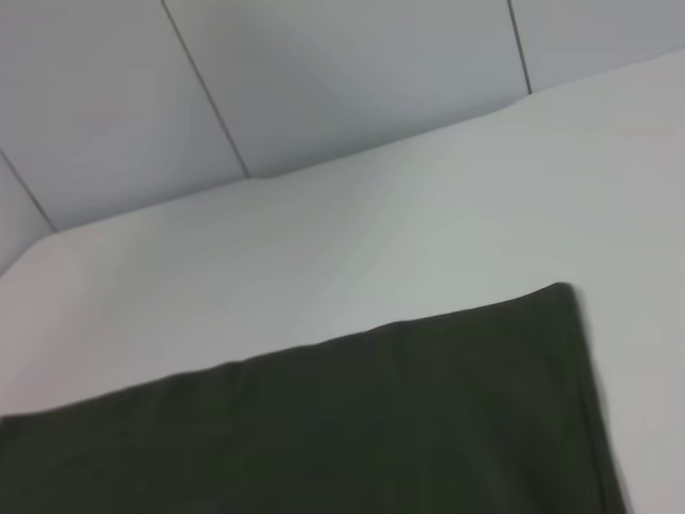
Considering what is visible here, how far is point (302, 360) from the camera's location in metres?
0.52

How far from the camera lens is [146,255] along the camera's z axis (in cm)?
84.4

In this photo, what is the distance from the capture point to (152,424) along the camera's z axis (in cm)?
52.8

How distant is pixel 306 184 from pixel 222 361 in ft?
1.09

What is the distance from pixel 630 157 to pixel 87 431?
1.752ft

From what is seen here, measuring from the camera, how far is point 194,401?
53.3 cm

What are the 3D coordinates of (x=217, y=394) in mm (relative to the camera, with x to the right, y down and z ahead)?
(-106, 110, 527)

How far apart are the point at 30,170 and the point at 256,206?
1.375 ft

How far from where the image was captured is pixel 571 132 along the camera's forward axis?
2.219 feet

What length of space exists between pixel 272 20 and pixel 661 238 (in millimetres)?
525

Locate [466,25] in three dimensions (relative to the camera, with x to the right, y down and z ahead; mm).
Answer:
(133, -266, 742)

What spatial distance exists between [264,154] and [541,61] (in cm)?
38.1

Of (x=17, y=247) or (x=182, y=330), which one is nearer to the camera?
(x=182, y=330)

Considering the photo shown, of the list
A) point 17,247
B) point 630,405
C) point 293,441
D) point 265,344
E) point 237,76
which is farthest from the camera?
point 17,247

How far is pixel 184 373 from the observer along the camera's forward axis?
22.60 inches

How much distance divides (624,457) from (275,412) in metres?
0.24

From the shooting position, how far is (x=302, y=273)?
2.116 feet

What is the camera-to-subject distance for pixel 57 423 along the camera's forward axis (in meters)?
0.59

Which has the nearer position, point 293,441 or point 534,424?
point 534,424

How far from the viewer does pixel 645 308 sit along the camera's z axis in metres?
0.43

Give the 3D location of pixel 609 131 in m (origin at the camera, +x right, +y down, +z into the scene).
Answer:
(0.258, -0.126, 0.647)

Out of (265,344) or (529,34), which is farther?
(529,34)

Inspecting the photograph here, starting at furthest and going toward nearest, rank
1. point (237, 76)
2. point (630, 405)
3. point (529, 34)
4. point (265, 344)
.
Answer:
point (237, 76), point (529, 34), point (265, 344), point (630, 405)
